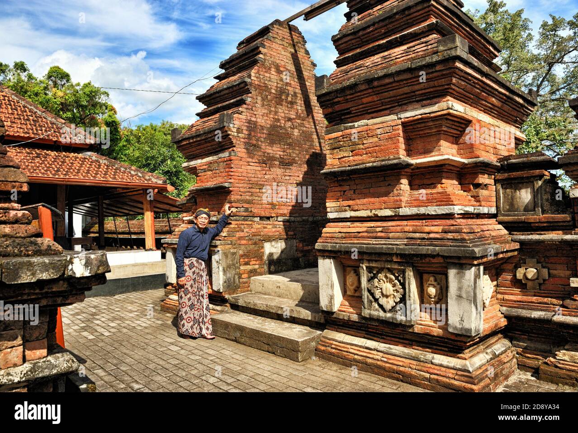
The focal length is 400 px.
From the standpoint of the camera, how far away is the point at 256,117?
26.9ft

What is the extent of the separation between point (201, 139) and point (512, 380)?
21.5 feet

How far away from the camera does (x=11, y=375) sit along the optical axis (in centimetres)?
236

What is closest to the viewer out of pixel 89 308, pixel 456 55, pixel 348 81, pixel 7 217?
pixel 7 217

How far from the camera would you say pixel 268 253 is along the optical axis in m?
8.19

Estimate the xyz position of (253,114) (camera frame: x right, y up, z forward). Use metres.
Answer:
(-0.72, 2.06, 8.15)

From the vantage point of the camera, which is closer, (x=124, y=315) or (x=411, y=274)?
(x=411, y=274)

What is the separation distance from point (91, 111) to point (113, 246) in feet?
25.1

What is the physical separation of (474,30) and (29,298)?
619 cm

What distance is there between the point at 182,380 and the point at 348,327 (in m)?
2.22

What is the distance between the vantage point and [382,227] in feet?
16.8

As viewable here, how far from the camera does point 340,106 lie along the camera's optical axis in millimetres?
5676

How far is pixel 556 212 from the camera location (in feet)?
15.8

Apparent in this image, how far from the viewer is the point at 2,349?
2.39m

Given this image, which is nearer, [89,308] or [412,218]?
[412,218]

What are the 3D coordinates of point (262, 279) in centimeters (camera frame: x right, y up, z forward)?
(-48, -116, 741)

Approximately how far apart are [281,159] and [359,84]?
3.52 meters

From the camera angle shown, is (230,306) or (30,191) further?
(30,191)

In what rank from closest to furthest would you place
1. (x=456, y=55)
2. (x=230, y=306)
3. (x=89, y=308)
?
(x=456, y=55)
(x=230, y=306)
(x=89, y=308)

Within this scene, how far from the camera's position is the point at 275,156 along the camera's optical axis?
8506 mm

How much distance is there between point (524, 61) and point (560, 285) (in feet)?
57.3

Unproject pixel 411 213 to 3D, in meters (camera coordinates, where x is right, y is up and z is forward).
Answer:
(1.48, 0.03, 4.91)

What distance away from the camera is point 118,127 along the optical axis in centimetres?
2334
